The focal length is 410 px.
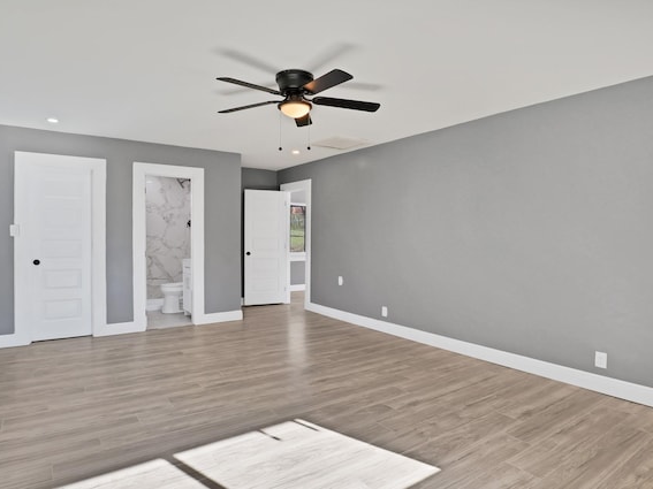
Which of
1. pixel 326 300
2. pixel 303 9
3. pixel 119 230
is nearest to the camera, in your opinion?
pixel 303 9

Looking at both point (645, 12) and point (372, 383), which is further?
point (372, 383)

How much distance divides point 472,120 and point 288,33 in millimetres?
2624

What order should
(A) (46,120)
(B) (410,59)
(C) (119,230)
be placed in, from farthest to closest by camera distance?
(C) (119,230) > (A) (46,120) > (B) (410,59)

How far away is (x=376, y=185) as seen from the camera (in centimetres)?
572

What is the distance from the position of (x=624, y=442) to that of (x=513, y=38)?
8.71 feet

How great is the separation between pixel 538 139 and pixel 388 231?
2.20m

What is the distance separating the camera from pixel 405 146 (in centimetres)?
524

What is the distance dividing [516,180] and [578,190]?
0.59 m

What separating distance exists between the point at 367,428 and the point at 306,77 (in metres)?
2.53

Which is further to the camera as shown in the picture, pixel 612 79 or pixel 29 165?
pixel 29 165

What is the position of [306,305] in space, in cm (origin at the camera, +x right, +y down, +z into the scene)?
(-34, 107, 711)

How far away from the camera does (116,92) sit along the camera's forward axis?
351 centimetres

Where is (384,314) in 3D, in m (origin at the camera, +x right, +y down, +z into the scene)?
(0.79, 0.96, 5.59)

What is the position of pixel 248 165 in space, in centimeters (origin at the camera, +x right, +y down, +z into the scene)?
(-140, -142, 728)

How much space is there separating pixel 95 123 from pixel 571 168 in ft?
16.0

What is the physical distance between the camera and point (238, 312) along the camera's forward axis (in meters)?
6.26

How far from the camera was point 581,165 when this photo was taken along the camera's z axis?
356 centimetres

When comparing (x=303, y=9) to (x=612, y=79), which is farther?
(x=612, y=79)

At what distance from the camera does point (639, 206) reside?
10.6 ft

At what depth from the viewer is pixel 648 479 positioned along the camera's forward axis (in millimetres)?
2229

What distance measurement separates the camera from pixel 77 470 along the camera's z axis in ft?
7.30

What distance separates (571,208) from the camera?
3626 millimetres
